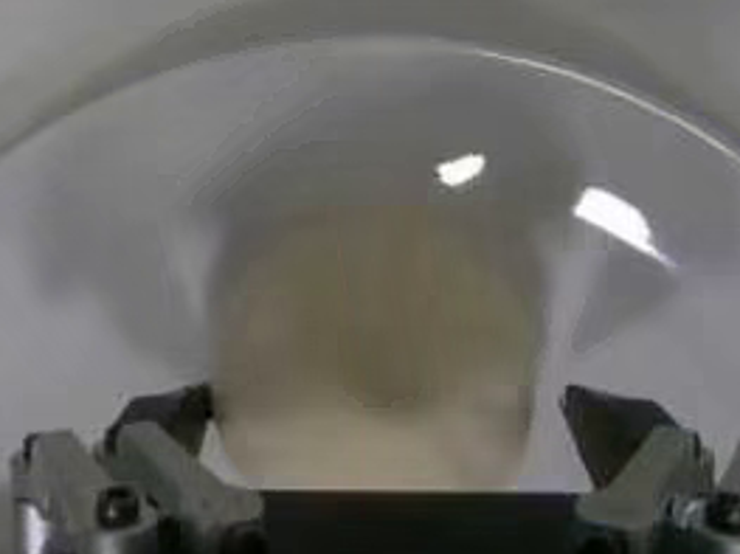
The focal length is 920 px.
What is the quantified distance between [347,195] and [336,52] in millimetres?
36

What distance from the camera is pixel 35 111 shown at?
0.235 m

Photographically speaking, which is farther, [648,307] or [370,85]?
[648,307]

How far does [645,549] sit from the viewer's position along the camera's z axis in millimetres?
154

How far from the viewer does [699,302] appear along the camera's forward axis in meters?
0.249

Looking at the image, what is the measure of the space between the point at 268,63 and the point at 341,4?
3.8 centimetres

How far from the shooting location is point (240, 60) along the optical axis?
21.7cm

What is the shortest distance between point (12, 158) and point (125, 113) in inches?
1.11

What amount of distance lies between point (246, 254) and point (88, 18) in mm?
76

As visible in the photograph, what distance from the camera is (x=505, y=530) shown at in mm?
162

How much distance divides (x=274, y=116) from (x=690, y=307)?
12.1 cm

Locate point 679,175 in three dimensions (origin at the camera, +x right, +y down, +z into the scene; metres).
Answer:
(0.080, -0.026, 0.238)

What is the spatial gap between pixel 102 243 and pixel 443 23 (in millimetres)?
108

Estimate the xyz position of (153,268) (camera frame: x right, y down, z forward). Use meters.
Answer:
(-0.054, -0.002, 0.228)

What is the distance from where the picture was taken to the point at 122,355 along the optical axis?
0.232 meters

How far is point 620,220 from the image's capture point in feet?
0.793

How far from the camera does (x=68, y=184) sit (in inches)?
8.55

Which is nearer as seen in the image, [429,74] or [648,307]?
[429,74]

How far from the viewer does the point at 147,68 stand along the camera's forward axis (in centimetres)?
23.8

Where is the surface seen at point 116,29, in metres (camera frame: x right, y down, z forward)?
(-0.067, -0.065, 0.237)
